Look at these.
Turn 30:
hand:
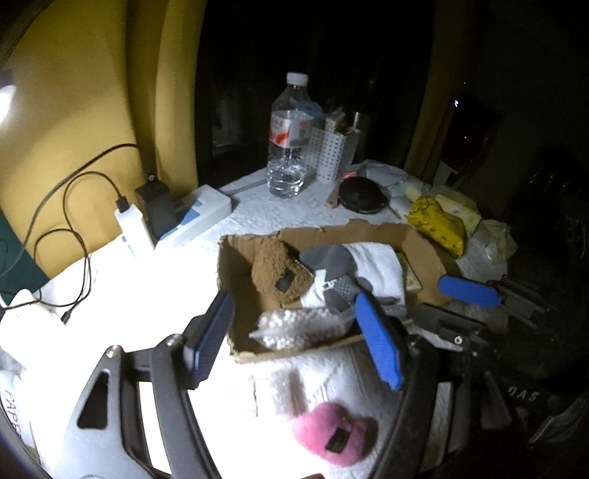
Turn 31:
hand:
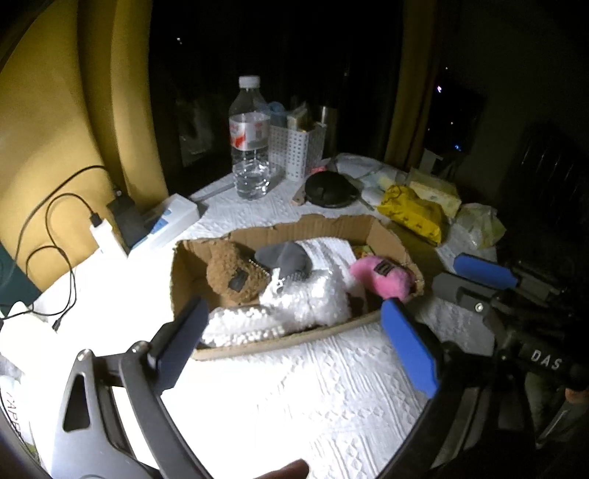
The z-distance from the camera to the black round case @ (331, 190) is 38.8 cm.
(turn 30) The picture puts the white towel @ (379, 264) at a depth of 26.6 cm.
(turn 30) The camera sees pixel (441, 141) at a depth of 73.7 cm.
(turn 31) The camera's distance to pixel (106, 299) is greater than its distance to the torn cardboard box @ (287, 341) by 3.9 cm.
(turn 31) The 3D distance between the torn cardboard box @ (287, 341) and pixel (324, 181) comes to 29.1 cm.
